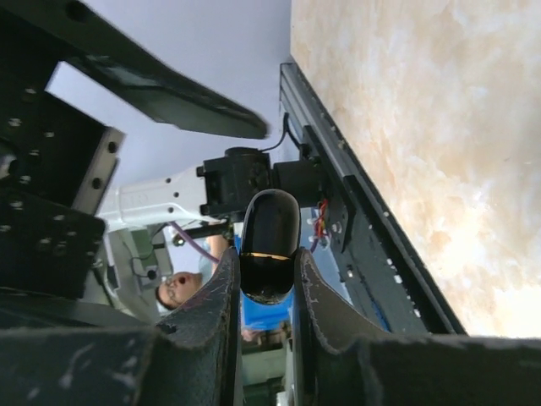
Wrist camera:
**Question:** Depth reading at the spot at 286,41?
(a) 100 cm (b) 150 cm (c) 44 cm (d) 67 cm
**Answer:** (d)

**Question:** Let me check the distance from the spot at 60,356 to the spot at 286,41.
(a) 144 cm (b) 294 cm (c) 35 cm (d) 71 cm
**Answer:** (d)

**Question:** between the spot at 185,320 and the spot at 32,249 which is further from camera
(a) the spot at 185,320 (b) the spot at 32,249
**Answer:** (b)

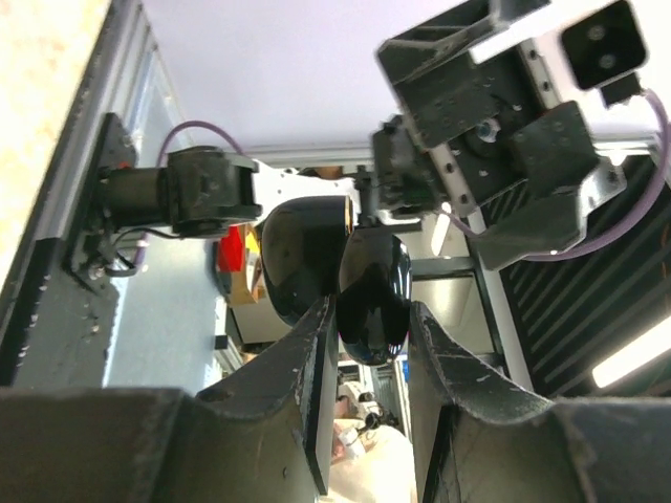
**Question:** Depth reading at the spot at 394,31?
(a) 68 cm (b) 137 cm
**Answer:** (a)

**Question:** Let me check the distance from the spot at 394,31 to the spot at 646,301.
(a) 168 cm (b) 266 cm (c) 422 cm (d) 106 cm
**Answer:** (b)

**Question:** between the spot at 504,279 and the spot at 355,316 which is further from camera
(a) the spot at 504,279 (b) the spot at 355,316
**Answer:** (a)

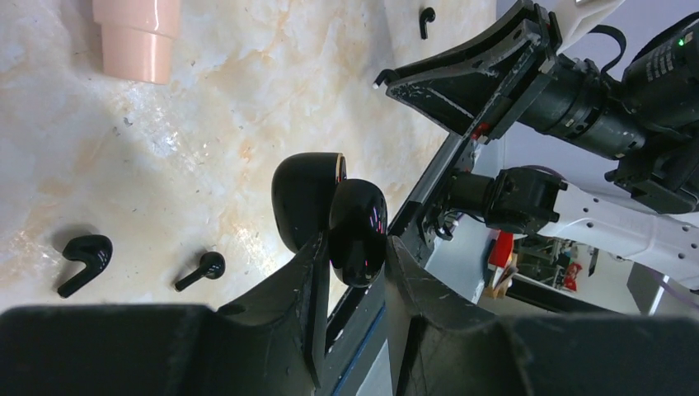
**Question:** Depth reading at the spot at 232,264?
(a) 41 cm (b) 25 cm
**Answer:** (b)

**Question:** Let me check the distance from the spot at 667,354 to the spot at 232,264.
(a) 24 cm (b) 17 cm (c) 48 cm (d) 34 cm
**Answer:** (a)

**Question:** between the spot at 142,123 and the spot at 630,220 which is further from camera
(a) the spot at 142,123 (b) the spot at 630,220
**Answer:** (b)

